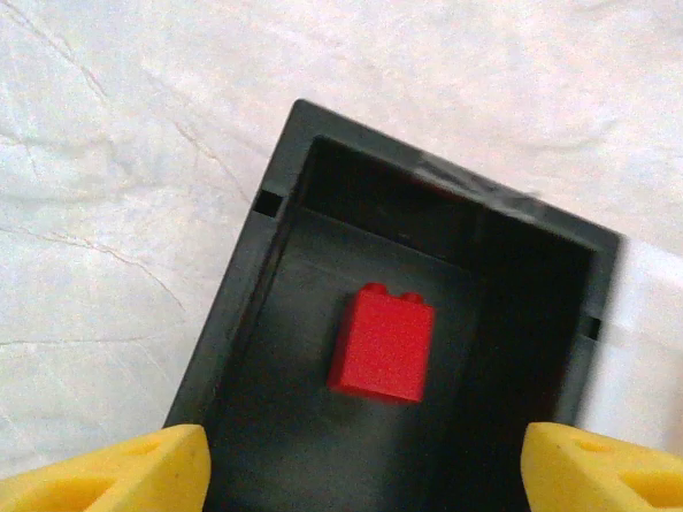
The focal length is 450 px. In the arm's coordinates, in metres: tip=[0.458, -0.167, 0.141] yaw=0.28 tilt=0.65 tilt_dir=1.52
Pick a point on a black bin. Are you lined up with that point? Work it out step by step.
Black bin: pixel (231, 345)
Going straight down, the gripper lands at: (302, 395)
Error right in the picture ≈ -0.028 m
Error up in the picture ≈ 0.022 m
Picture right, in the arm's axes = (cos(yaw), sin(yaw)) = (cos(0.28), sin(0.28)) = (0.961, 0.276)
Picture up, in the arm's axes = (-sin(yaw), cos(yaw)) = (-0.276, 0.961)
Move = error right × picture right + error up × picture up = -0.028 × (0.961, 0.276) + 0.022 × (-0.276, 0.961) = (-0.033, 0.013) m
New position = tip + move = (0.458, -0.167) + (-0.033, 0.013) = (0.425, -0.154) m
Length of the move = √((-0.033)² + 0.013²) = 0.035 m
Lined up (within 0.02 m)? 0.035 ≥ 0.02, so no
